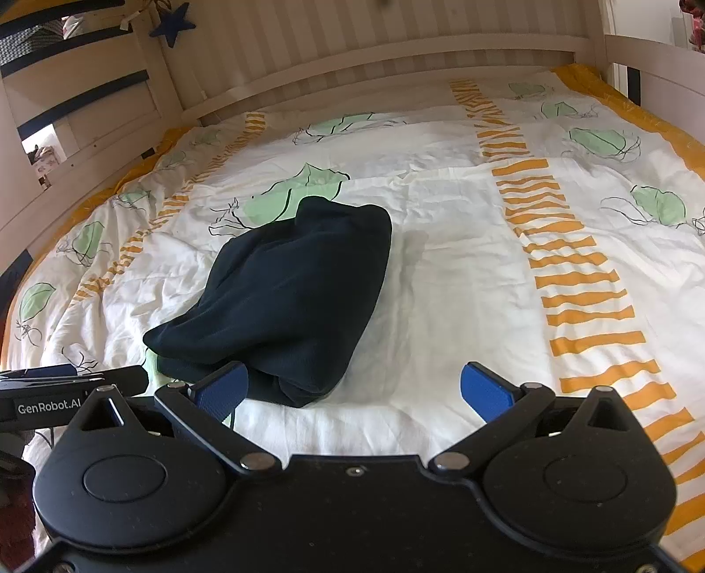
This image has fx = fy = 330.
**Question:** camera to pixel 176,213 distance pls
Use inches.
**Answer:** Approx. 29.2in.

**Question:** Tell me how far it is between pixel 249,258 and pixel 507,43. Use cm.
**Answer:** Approx. 121.3cm.

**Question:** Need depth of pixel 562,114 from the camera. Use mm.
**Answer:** Approx. 624mm.

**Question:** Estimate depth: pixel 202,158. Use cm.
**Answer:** Approx. 100.4cm.

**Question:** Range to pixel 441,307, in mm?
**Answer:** Approx. 297mm.

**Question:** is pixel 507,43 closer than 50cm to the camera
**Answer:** No.

